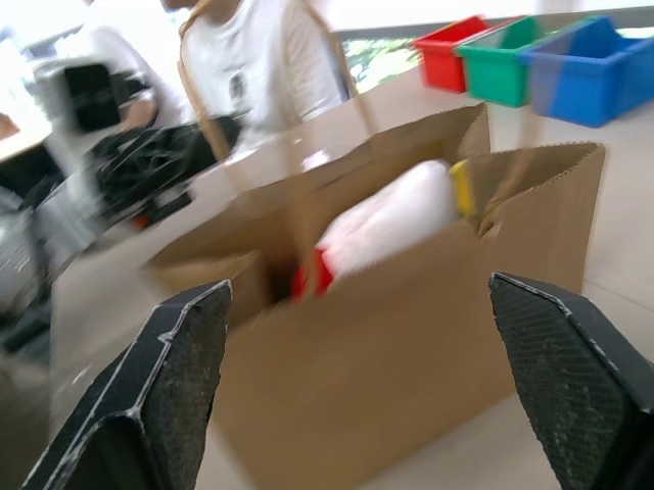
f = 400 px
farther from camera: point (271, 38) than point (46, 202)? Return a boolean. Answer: true
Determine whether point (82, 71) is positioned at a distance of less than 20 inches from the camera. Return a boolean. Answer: true
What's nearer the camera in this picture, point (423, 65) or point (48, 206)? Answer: point (48, 206)
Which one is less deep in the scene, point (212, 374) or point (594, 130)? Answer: point (212, 374)
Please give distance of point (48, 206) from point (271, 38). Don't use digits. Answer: twenty-six inches
